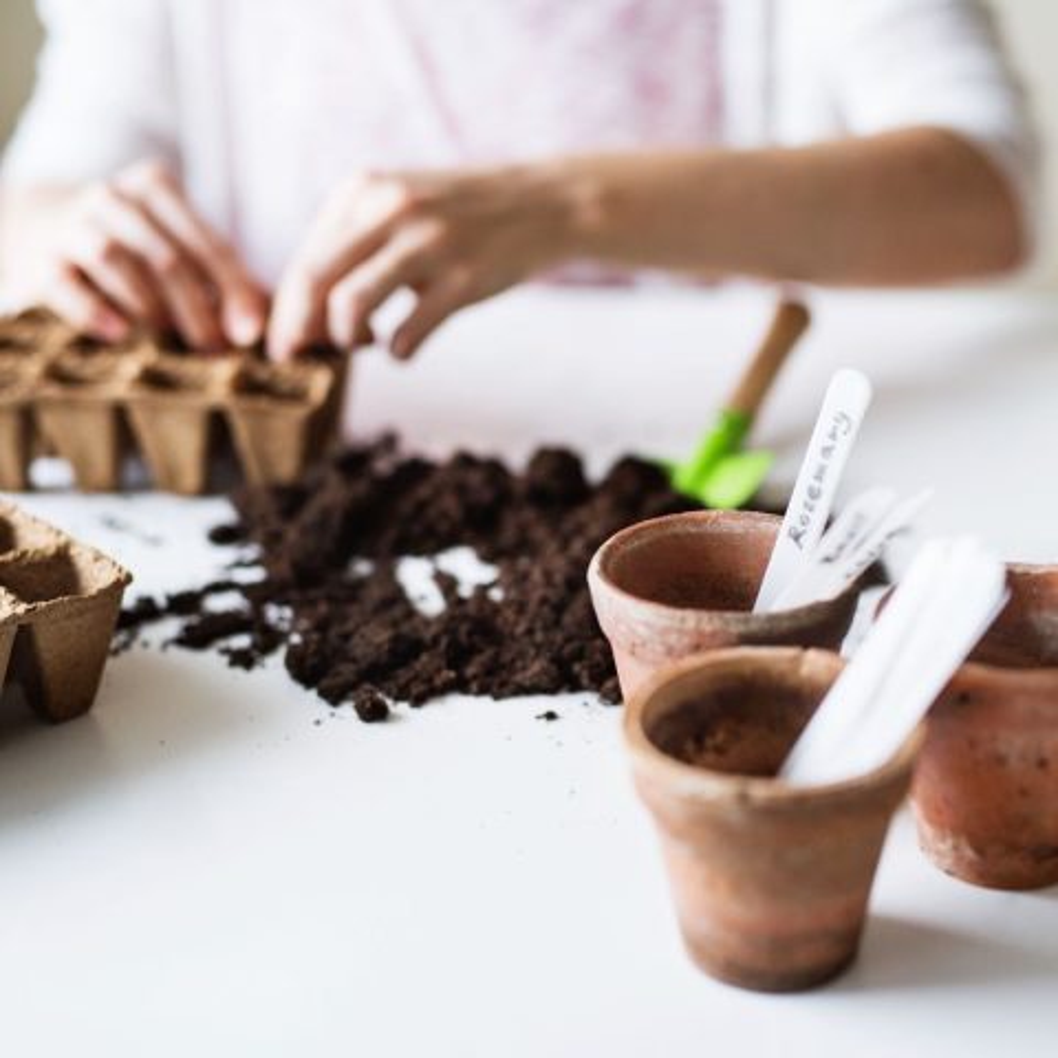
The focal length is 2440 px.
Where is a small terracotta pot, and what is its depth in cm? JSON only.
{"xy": [752, 821], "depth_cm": 64.4}
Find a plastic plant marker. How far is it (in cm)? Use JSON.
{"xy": [902, 664], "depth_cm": 66.1}
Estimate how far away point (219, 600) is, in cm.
90.3
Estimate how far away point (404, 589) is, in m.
0.90
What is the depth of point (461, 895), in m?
0.72
